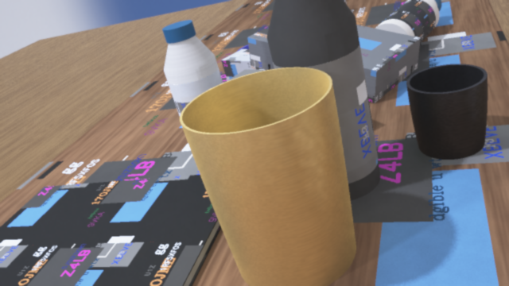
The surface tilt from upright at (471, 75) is 1 deg.
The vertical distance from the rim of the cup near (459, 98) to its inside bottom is 5.3 centimeters.
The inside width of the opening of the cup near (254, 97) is 8.5 centimeters.
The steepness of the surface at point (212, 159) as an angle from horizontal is 89 deg.
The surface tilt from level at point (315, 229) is 87 deg.
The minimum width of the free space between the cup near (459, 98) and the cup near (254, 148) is 9.5 centimeters.
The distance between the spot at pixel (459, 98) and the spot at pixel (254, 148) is 18.4 centimeters.
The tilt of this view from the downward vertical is 65 deg.
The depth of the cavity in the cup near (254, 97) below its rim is 11.1 centimeters.
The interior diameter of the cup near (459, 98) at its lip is 5.3 centimeters.
